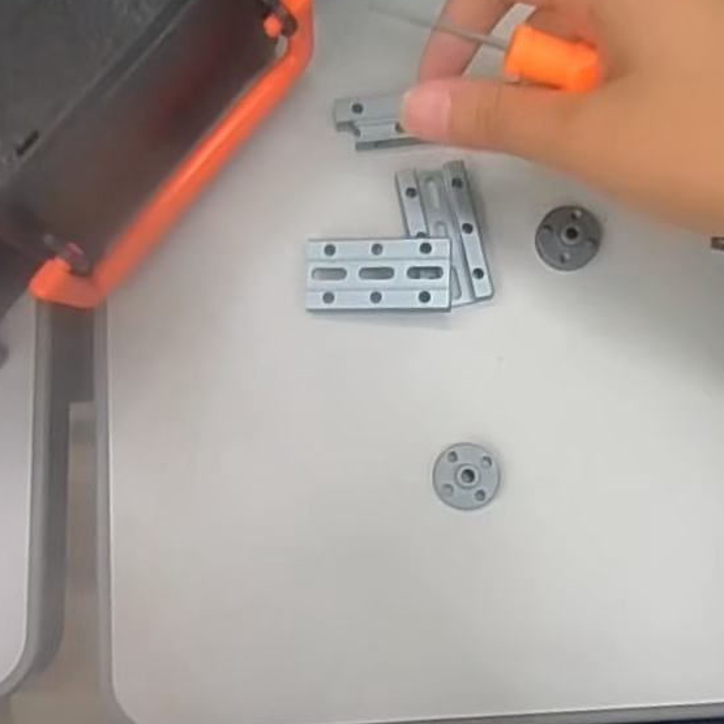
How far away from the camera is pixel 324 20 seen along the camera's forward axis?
0.983ft

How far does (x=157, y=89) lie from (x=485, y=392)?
0.462ft

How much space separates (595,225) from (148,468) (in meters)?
0.173

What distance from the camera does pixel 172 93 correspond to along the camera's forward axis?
254 mm

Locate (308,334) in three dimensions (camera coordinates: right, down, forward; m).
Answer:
(-0.018, -0.009, 0.282)

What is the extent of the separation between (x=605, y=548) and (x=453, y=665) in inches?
2.55

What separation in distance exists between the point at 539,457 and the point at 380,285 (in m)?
0.080

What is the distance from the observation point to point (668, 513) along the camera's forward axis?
0.273m

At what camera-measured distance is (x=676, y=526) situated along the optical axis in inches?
10.73

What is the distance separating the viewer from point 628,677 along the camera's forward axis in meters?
0.263

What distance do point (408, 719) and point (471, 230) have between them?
0.542 feet

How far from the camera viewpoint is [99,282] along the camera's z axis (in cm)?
26.4

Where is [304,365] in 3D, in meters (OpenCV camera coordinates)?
(-0.019, 0.002, 0.283)

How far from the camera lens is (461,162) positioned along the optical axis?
282mm

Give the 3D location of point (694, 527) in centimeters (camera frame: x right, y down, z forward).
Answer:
(11.3, 5.6, 27.3)

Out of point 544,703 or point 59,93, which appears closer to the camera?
point 59,93

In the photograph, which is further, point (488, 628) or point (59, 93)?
point (488, 628)

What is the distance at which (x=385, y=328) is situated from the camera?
28.1 cm

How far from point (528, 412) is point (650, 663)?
0.298 feet

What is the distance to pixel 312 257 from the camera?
275mm
